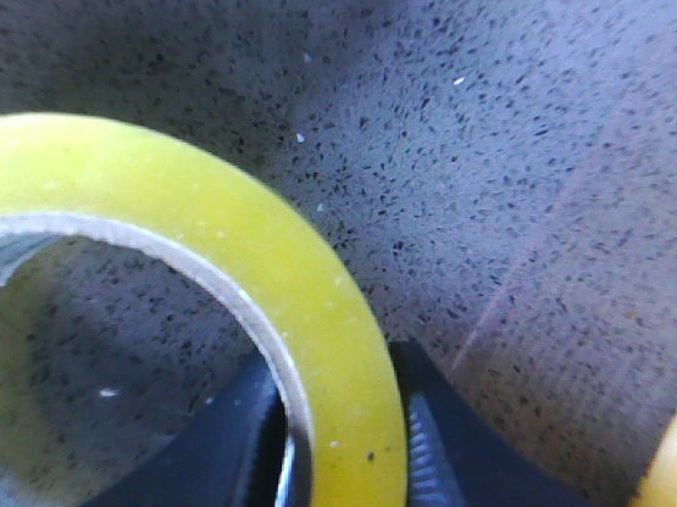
Measured from the camera, the spot at pixel [133, 308] is 154 mm away.
Seen from the camera, the spot at pixel [187, 456] lies at a depth of 75 mm.
The distance of the spot at pixel [131, 460] from the spot at pixel [482, 397] is about 94 mm.
Seen from the camera, the spot at pixel [227, 401] lies at a depth of 88 mm.
Between the spot at pixel [486, 170] and the spot at pixel [187, 456], the distance is 122 mm.
The spot at pixel [131, 460] is at a depth of 154 mm.
Going straight from the spot at pixel [466, 9] to the spot at pixel [133, 308] covers 122 mm.
